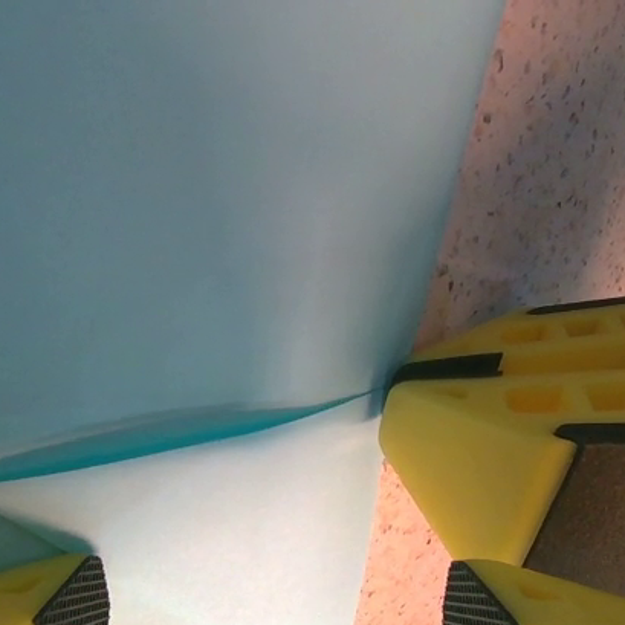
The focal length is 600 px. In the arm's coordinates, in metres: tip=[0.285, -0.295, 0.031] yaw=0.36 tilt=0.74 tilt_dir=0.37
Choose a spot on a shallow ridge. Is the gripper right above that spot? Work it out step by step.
Shallow ridge: at (161, 436)
Going straight down, the gripper lands at: (198, 518)
Error right in the picture ~ -0.005 m
Error up in the picture ~ 0.020 m
Picture right, in the arm's axes = (cos(yaw), sin(yaw)) = (cos(0.36), sin(0.36)) = (0.936, 0.352)
Picture up, in the arm's axes = (-sin(yaw), cos(yaw)) = (-0.352, 0.936)
Move = error right * picture right + error up * picture up = -0.005 * (0.936, 0.352) + 0.020 * (-0.352, 0.936) = (-0.012, 0.017) m
Goal = tip + move = (0.285, -0.295) + (-0.012, 0.017) = (0.273, -0.278) m
Length of the move = sqrt((-0.012)**2 + 0.017**2) = 0.021 m
Lined up (within 0.02 m)? 0.021 >= 0.02, so no
